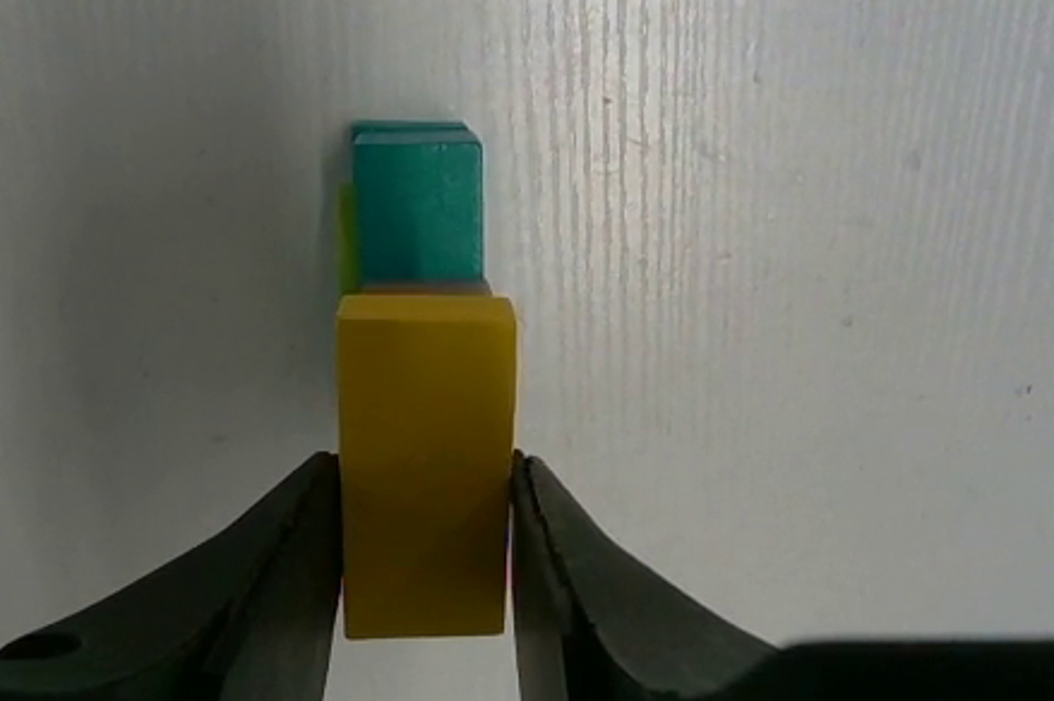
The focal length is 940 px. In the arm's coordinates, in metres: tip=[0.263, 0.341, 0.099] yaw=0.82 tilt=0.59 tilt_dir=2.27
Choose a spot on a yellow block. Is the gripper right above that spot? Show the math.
Yellow block: at (426, 464)
Where the gripper would land: (426, 474)
Offset right in the picture ~ 0.000 m
Offset up in the picture ~ 0.004 m
Picture right, in the arm's axes = (cos(yaw), sin(yaw)) = (cos(0.82), sin(0.82)) = (0.682, 0.731)
Picture up, in the arm's axes = (-sin(yaw), cos(yaw)) = (-0.731, 0.682)
Move = offset right * picture right + offset up * picture up = 0.000 * (0.682, 0.731) + 0.004 * (-0.731, 0.682) = (-0.003, 0.003) m
Goal = tip + move = (0.263, 0.341) + (-0.003, 0.003) = (0.260, 0.344) m
Length of the move = sqrt((-0.003)**2 + 0.003**2) = 0.004 m
Lined up (within 0.02 m)? 0.004 < 0.02, so yes
